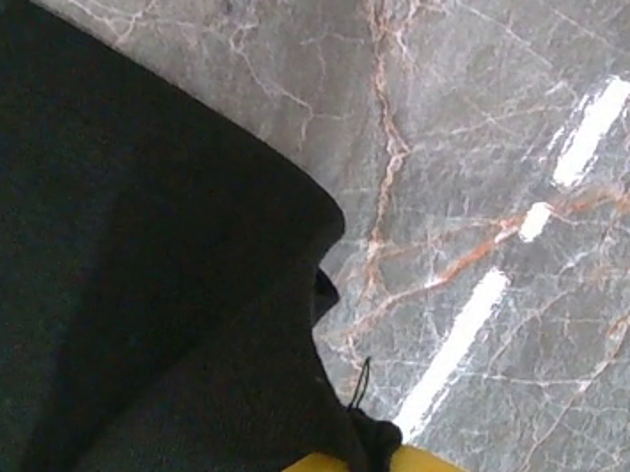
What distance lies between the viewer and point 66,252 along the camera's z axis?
0.140 m

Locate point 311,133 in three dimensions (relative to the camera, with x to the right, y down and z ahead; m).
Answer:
(0.000, -0.020, 0.137)

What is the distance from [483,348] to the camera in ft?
0.501

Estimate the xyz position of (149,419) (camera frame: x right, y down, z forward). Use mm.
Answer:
(-33, 37, 145)

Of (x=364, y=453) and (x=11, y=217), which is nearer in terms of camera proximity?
(x=364, y=453)

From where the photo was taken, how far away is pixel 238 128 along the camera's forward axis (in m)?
0.135

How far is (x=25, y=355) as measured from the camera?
14.6cm

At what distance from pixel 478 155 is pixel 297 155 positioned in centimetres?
3.6

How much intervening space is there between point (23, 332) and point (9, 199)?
0.027m

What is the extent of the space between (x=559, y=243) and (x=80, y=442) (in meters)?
0.110

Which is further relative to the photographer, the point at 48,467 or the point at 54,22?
the point at 48,467

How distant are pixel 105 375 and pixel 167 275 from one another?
0.025m

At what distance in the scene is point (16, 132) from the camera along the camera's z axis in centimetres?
13.3

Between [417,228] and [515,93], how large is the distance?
0.110ft

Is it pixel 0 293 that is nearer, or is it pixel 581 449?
pixel 0 293

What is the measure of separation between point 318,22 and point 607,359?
0.099 meters

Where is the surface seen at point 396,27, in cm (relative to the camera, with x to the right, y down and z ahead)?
(1.6, -4.0, 13.0)

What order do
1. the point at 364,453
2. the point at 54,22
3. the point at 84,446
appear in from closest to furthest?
the point at 364,453 → the point at 54,22 → the point at 84,446

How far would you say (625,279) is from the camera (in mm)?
148

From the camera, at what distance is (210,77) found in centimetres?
13.3

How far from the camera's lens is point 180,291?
14.3 centimetres

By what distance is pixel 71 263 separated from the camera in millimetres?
141

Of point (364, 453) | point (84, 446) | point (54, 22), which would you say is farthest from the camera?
point (84, 446)
